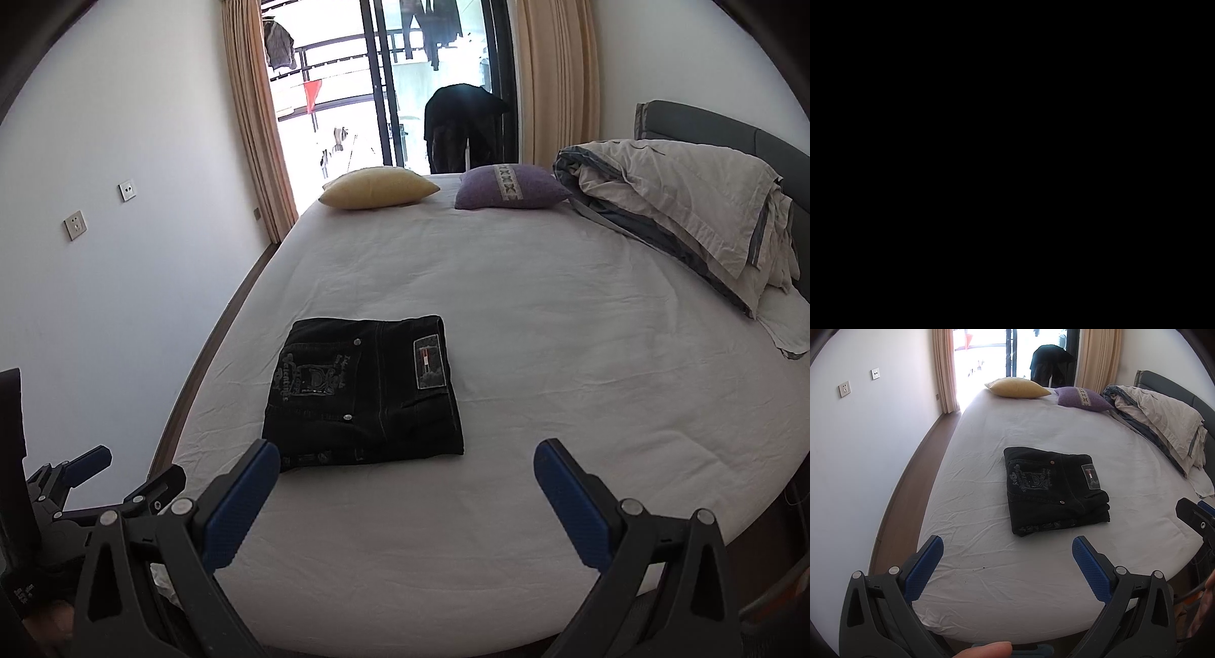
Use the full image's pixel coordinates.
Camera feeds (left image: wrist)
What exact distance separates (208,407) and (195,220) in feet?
4.63

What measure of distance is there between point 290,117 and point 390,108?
1.06 meters

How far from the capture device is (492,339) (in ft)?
1.70

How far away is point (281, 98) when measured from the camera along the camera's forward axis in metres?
2.09

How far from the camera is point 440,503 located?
32.1 centimetres

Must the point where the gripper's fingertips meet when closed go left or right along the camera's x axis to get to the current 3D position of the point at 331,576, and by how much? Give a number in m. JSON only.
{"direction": "left", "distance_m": 0.080}

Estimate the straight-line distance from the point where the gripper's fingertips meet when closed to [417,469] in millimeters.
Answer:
251

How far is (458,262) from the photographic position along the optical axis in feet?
2.39

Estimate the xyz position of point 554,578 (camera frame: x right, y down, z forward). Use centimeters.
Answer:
(16.0, 24.4, 23.6)

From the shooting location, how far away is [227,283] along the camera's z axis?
1.62 m

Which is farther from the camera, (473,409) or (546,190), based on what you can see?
(546,190)

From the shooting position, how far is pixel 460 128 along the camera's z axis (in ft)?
5.75

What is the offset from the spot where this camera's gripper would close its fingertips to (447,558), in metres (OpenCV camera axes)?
(0.044, 0.183, 0.144)

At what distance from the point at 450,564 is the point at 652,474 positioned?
29.8 centimetres

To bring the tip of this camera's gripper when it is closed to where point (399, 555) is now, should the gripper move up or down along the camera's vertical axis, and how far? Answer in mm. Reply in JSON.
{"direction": "down", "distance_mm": 183}

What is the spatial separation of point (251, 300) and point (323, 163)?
256.0 centimetres

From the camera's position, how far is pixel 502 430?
387 millimetres

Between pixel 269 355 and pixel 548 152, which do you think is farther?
pixel 548 152

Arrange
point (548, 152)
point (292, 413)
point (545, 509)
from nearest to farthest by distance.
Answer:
point (545, 509) → point (292, 413) → point (548, 152)

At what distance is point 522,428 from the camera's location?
0.39 m

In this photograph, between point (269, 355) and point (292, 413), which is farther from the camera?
point (269, 355)

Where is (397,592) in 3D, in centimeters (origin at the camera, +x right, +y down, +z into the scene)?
(-0.9, 25.0, 24.6)

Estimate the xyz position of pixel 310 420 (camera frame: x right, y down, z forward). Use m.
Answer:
(-0.126, 0.094, 0.389)

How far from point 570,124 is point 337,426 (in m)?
2.63

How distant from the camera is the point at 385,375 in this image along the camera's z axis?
439mm

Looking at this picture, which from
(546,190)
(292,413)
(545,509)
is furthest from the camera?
(546,190)

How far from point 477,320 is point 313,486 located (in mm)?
394
